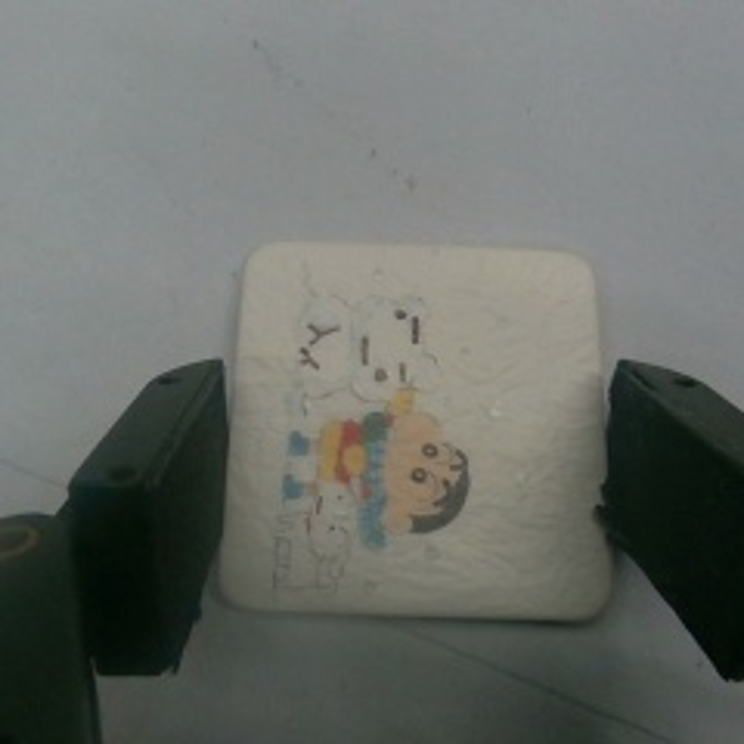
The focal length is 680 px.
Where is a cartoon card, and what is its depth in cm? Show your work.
Position in the image: (416, 460)
Opposite edges: (234, 425), (603, 436)
Apparent size = √((603 − 234)² + (436 − 425)²) = 369 px
Actual size ≈ 4.9 cm
Depth = focal length × actual size ÷ apparent size = 680 × 4.9 ÷ 369 = 9.0 cm
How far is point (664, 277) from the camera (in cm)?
11.6
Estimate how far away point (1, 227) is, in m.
0.12
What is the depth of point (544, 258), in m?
0.10
